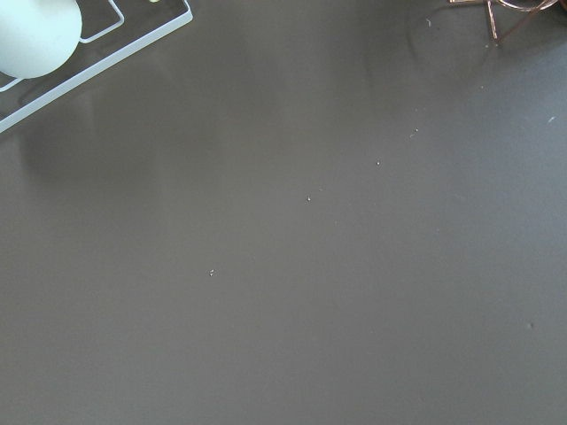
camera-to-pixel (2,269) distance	37.1 centimeters
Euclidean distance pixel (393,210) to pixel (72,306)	30.6 centimeters
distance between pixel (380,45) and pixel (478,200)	17.5 centimeters
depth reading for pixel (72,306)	37.1 centimeters
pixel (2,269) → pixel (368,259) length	33.3 centimeters
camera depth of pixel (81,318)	37.1 centimeters
